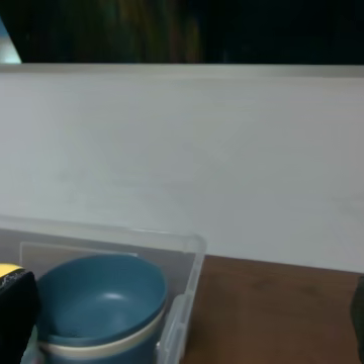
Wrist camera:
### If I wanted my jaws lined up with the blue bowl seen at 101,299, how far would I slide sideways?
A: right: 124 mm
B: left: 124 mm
B

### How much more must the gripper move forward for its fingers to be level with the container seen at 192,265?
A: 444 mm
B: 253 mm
B

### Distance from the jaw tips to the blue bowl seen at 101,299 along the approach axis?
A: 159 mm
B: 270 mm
B

